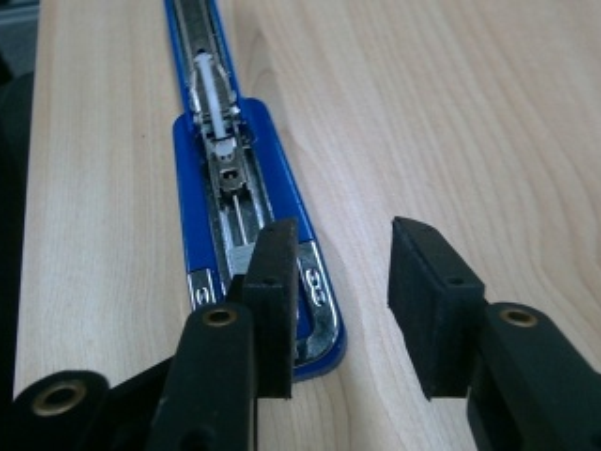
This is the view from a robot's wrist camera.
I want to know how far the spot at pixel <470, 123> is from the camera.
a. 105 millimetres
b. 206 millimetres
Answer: b.
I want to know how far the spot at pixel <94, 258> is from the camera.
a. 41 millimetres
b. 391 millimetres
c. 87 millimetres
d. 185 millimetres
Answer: d.
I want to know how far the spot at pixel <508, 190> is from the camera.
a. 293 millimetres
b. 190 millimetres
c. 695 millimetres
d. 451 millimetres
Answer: b.
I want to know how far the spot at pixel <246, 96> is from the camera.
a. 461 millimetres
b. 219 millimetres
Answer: b.
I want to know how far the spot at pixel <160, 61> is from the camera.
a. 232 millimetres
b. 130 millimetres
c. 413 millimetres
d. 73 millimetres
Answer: a.
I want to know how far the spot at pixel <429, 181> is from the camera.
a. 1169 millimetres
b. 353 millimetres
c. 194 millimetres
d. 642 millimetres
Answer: c.
